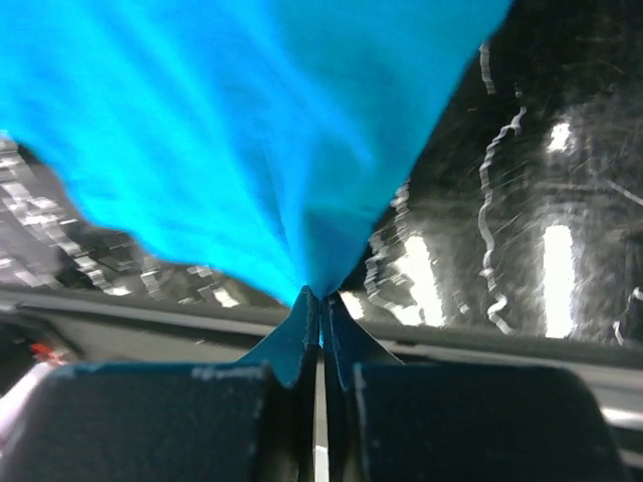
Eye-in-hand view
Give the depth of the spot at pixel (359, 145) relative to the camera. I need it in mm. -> Its depth is about 117 millimeters.
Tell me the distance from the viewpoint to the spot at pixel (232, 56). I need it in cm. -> The spot at pixel (232, 56) sits about 11.5 centimeters away.
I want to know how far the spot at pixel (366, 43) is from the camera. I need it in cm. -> About 9.7 centimeters.
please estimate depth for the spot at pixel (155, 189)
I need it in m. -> Roughly 0.175 meters.
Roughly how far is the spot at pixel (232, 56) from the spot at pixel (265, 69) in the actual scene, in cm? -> Straight line: 1.1 centimeters.
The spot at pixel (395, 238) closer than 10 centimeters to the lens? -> no
